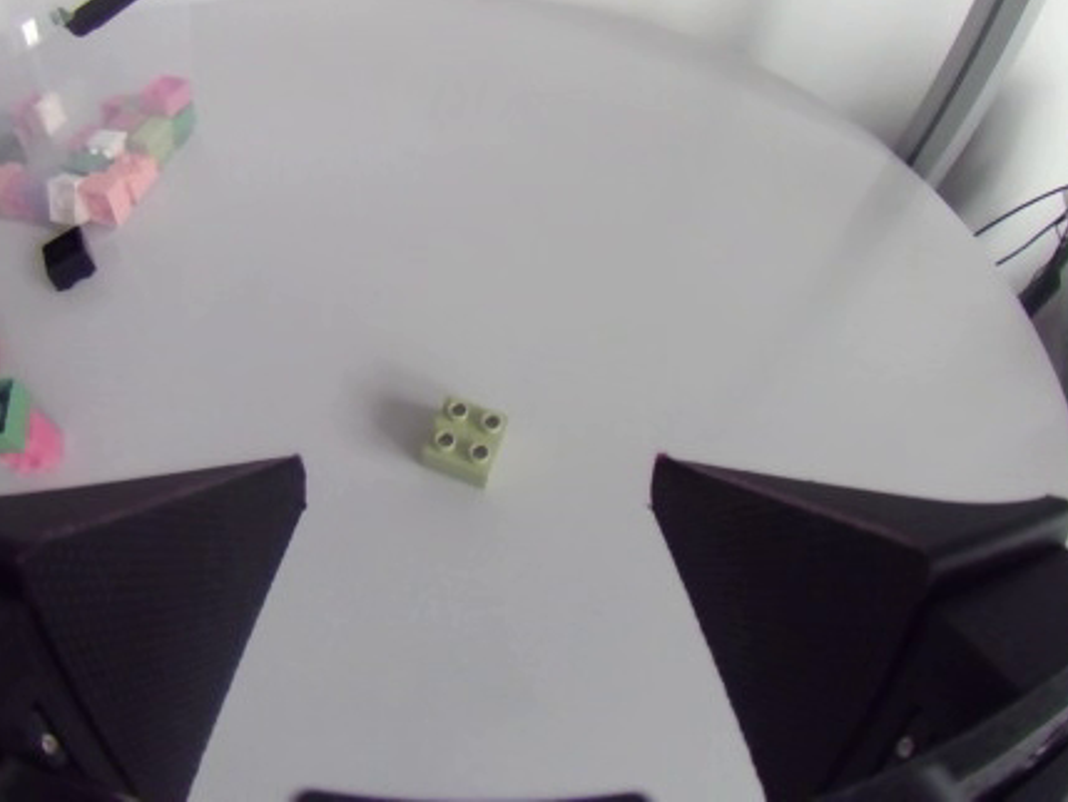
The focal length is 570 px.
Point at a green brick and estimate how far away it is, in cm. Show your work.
Position in the image: (461, 449)
Edges: (450, 475), (478, 406)
Span in the image = sqrt((478 - 450)^2 + (475 - 406)^2) = 74 px
Real span: about 3.4 cm
Distance from the camera = focal length * real span / span in the image = 570 * 3.4 / 74 = 26.2 cm
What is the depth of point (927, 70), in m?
0.62
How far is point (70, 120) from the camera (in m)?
0.25
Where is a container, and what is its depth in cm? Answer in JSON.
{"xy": [36, 90], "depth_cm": 21.3}
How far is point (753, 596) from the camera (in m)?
0.07
